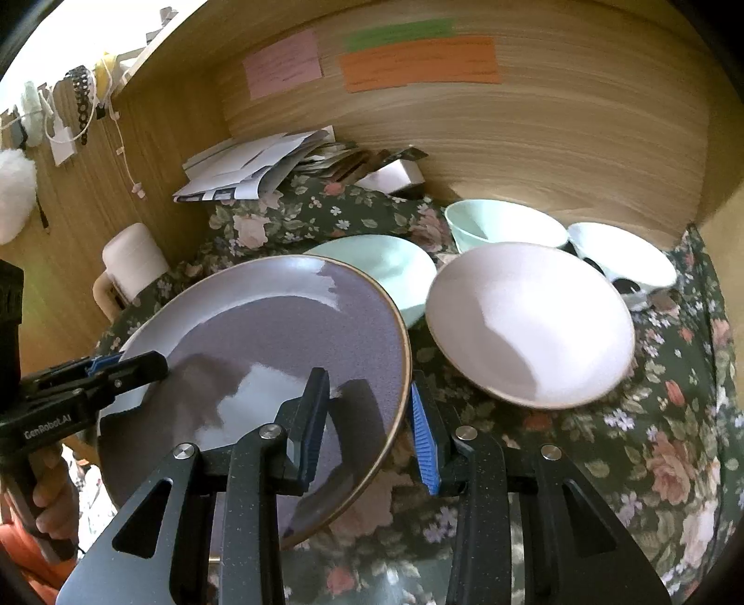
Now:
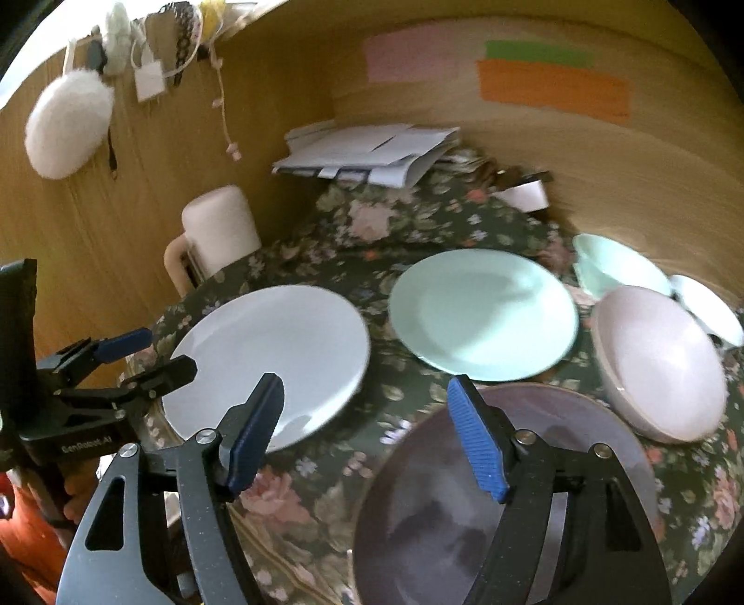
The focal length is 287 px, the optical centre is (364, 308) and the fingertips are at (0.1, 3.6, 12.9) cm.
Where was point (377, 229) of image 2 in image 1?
[258, 236]
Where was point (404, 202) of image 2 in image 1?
[273, 208]
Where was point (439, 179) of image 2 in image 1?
[299, 181]
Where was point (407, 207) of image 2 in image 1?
[276, 213]
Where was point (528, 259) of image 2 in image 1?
[396, 238]
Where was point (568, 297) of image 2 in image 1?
[434, 266]
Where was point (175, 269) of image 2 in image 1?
[104, 301]
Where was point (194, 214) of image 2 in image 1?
[111, 252]
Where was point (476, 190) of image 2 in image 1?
[333, 183]
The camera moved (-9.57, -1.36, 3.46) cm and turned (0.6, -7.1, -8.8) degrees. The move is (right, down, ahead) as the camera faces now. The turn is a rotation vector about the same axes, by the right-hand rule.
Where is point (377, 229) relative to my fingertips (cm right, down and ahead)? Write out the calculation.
Match in image 1: (258, 236)
Lens distortion: too large to triangulate
Estimated depth ~ 33.4 cm
Right of the camera ~ 1.6 cm
Down from the camera ~ -9.5 cm
Offset = (right, down, depth) - fingertips = (1.6, -9.5, 33.4) - (0.1, 3.6, 12.9) = (1.5, -13.1, 20.5) cm
Between the fingers? no
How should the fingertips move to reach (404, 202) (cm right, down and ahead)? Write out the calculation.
Match in image 1: (273, 208)
Lens distortion: too large to triangulate
Estimated depth ~ 30.4 cm
Right of the camera ~ 4.5 cm
Down from the camera ~ -11.9 cm
Offset = (right, down, depth) - fingertips = (4.5, -11.9, 30.4) - (0.1, 3.6, 12.9) = (4.4, -15.5, 17.5) cm
Between the fingers? no
